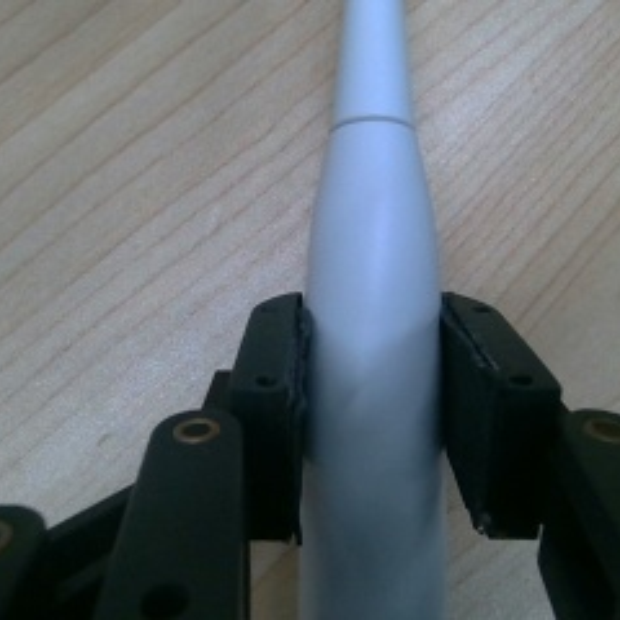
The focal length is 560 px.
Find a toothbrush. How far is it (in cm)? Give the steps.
Location: (370, 499)
Edge pixels: (311, 310), (437, 310)
Apparent size = 437 - 311 = 126 px
Physical size: about 2.0 cm
Depth = focal length * physical size / apparent size = 560 * 2.0 / 126 = 8.9 cm
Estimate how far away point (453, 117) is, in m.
0.12
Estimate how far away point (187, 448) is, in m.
0.07
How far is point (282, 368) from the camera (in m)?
0.08
